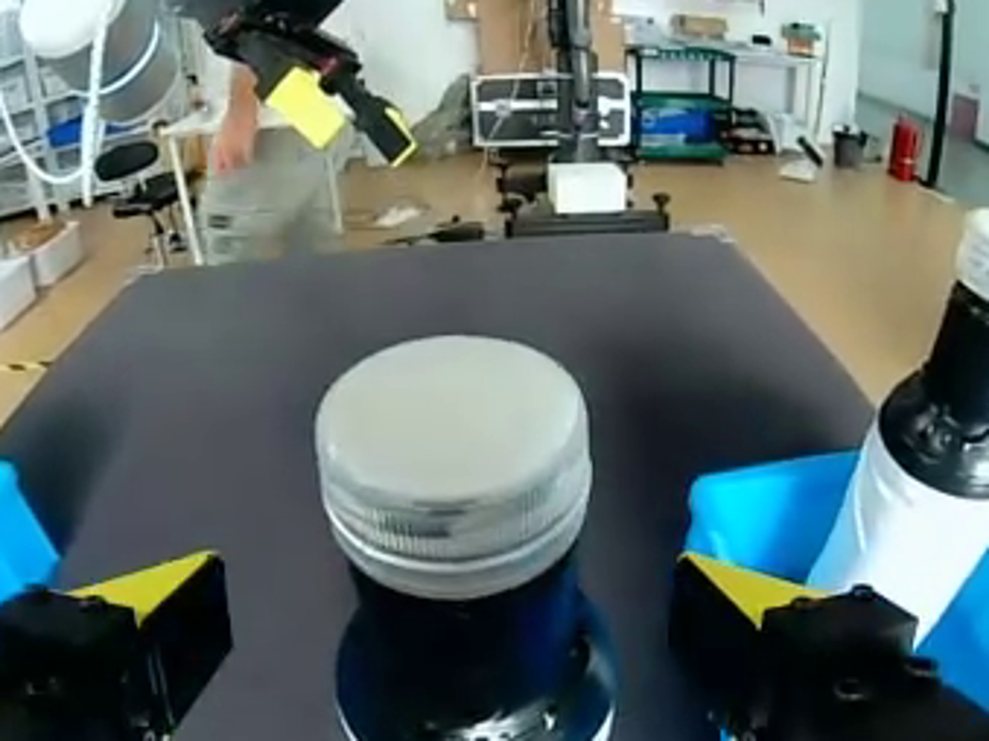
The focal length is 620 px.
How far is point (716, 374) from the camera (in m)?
0.428
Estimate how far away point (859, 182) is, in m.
3.229
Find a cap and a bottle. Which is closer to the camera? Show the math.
Cap: at (456, 471), depth ≈ 7.7 cm
Bottle: at (940, 468), depth ≈ 14.7 cm
Comparison: 7.7 < 14.7
Closer: cap
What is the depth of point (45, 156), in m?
3.526
